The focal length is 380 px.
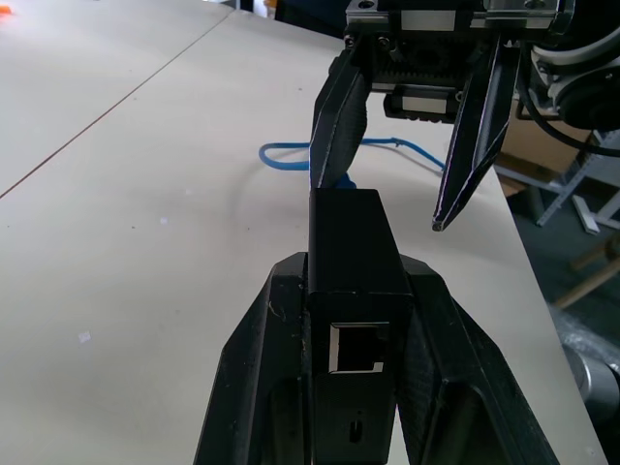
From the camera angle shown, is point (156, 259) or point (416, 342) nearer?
point (416, 342)

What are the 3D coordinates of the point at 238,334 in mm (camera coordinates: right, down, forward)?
(-12, 18, 67)

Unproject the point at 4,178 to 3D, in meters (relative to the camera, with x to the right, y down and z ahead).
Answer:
(-0.202, -0.037, 0.249)

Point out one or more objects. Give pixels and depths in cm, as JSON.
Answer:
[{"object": "small black box", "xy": [351, 255], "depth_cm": 7.7}]

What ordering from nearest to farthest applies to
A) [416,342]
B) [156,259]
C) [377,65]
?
[416,342] < [377,65] < [156,259]

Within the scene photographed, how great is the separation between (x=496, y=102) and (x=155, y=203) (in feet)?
0.716

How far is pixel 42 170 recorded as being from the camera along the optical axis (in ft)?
0.858

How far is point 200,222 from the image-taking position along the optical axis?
10.15 inches

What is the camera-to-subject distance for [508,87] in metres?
0.120

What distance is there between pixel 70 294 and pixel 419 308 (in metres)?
0.199

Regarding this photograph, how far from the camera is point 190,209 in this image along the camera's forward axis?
0.264 metres

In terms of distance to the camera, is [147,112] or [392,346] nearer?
[392,346]

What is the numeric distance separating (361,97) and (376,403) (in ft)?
0.369

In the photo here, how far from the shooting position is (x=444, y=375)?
5.9 cm

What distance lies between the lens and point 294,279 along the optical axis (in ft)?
0.247

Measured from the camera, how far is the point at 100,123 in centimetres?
31.4

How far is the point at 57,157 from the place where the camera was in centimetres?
27.4
